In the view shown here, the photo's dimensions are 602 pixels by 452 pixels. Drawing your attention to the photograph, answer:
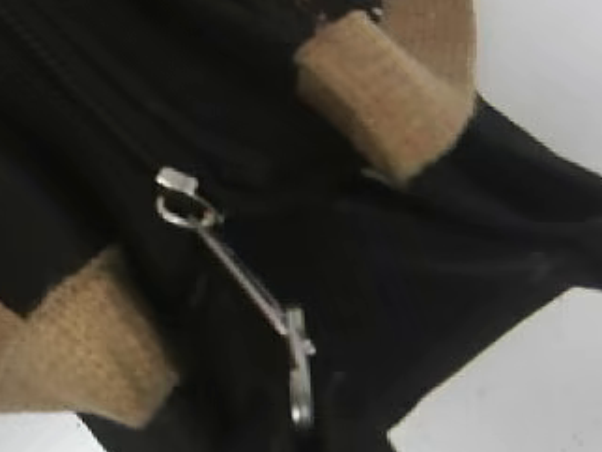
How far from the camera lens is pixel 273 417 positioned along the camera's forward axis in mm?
108

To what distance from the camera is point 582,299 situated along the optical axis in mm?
315

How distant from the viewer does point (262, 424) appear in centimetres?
10.5

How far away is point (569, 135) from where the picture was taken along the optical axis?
0.318 m

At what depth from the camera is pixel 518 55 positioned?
1.053 ft

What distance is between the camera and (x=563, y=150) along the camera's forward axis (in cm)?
31.8

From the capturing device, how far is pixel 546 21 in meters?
0.321

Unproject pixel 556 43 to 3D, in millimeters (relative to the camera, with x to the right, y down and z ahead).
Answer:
(88, -63, 320)

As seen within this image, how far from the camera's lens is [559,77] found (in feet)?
1.047

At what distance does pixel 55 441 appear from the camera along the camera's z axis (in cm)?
32.8
